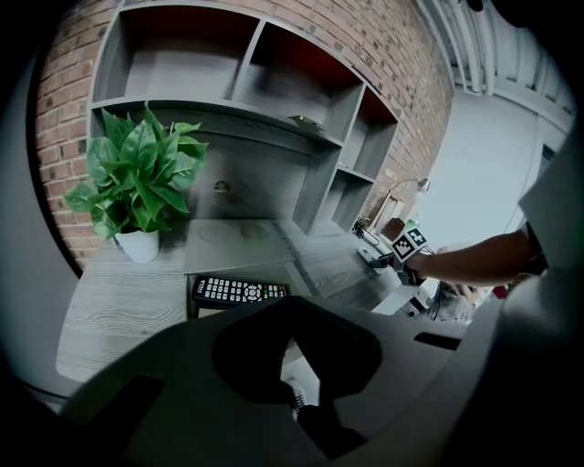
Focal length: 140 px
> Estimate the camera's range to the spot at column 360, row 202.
Approximately 589mm
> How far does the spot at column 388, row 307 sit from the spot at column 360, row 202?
Approximately 549mm
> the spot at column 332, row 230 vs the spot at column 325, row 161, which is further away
The spot at column 332, row 230
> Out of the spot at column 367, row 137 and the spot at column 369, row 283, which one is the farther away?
The spot at column 367, row 137
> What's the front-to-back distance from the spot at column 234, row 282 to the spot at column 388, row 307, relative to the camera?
Approximately 309mm
